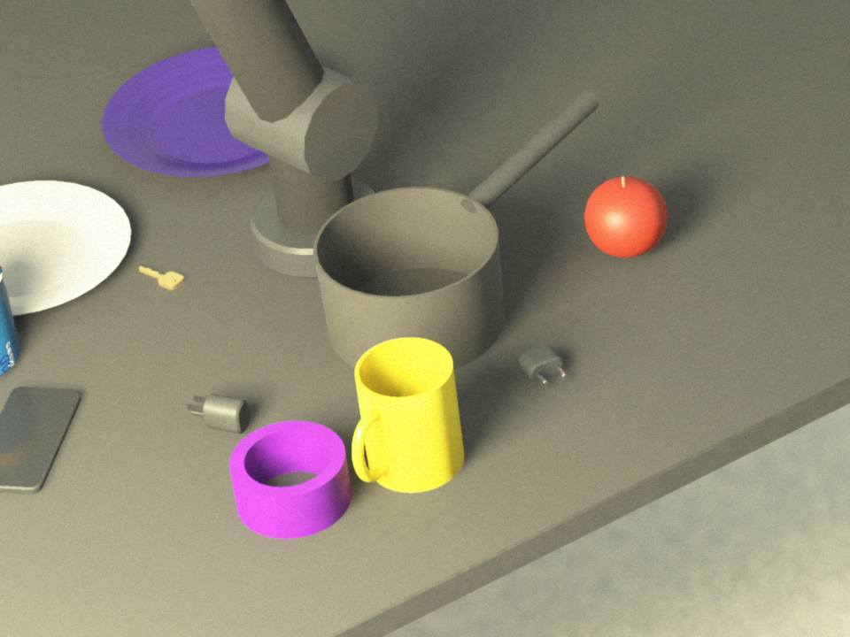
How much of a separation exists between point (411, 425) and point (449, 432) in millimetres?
43

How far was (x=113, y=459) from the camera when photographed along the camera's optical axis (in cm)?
291.4

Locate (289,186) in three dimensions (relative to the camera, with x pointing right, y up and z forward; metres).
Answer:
(-0.128, 0.125, 3.065)

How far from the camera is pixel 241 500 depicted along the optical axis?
280.6 cm

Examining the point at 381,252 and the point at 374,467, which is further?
the point at 381,252

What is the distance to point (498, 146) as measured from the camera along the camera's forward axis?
10.623ft

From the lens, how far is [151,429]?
2.94 meters

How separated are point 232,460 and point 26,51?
808 millimetres

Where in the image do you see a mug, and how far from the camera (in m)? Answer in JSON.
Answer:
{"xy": [407, 416], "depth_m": 2.783}

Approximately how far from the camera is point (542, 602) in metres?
3.66

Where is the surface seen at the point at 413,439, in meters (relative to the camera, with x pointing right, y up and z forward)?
(-0.010, -0.104, 2.799)

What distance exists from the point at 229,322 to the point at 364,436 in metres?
0.32

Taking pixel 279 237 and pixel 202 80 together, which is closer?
pixel 279 237

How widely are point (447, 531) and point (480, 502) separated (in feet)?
0.15

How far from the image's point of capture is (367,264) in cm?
306.7

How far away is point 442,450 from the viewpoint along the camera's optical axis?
110.99 inches

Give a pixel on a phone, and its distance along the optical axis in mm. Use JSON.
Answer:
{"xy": [33, 435], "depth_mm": 2939}

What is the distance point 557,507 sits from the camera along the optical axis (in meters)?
2.80
